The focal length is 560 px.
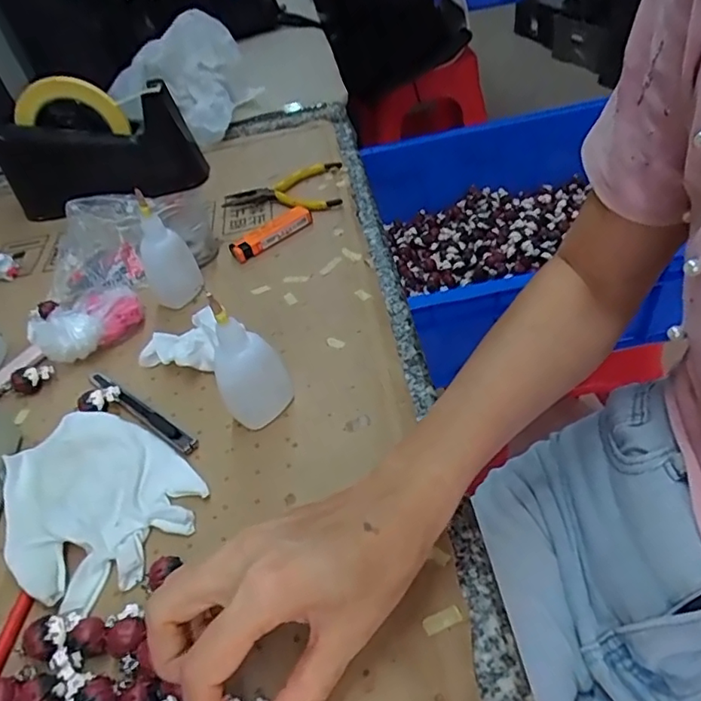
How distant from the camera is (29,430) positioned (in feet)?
1.348

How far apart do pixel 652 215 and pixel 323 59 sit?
70.0cm

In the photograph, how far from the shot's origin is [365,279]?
472 millimetres

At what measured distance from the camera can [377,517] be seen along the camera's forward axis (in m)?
0.251

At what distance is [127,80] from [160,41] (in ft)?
0.215

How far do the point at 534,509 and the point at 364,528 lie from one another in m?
0.206

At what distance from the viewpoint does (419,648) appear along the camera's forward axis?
266 mm

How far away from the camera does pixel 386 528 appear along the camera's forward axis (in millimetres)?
248

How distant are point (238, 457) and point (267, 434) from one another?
0.023 m

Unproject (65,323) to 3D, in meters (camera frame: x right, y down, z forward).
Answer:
(-0.221, -0.021, 0.433)

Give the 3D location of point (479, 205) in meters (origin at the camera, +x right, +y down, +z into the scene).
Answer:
(0.209, -0.235, 0.908)

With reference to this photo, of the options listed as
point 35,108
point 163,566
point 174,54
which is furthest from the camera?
point 174,54

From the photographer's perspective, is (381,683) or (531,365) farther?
(531,365)

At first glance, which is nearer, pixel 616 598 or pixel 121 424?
pixel 616 598

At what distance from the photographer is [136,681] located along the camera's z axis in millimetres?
260

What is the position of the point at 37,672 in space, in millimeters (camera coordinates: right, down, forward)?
(-154, 159, 276)

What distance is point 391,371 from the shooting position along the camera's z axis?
387 mm

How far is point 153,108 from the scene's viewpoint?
1.919 ft

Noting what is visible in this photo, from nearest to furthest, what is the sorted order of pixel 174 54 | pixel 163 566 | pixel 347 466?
pixel 163 566, pixel 347 466, pixel 174 54

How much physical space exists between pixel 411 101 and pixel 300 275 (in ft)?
3.977

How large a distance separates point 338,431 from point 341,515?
4.24 inches

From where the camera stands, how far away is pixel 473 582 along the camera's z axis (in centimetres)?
29.1

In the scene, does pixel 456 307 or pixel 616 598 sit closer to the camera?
pixel 616 598
